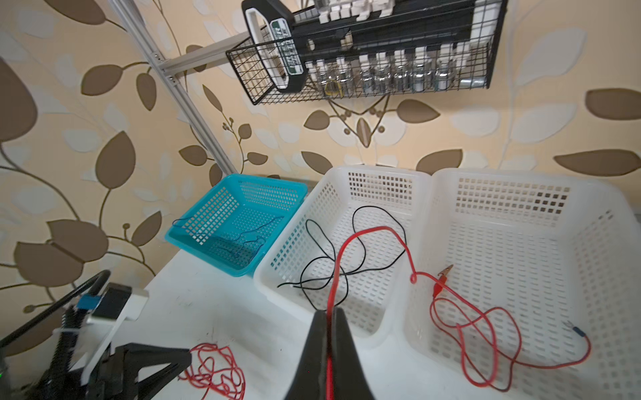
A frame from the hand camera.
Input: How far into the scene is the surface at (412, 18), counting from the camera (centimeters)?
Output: 23 cm
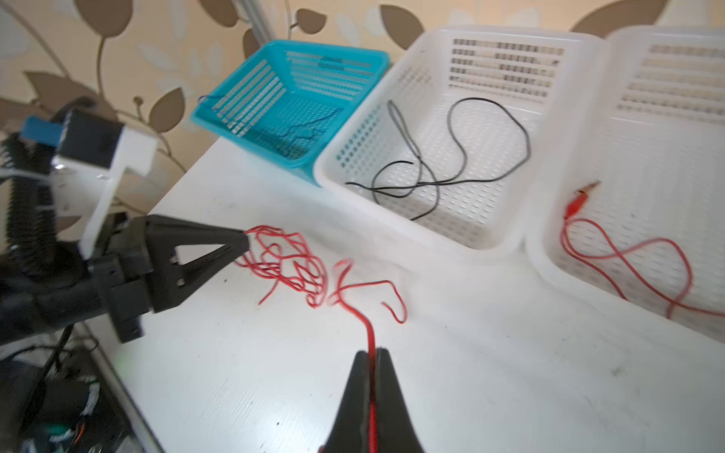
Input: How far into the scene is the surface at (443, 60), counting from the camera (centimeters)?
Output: 45 cm
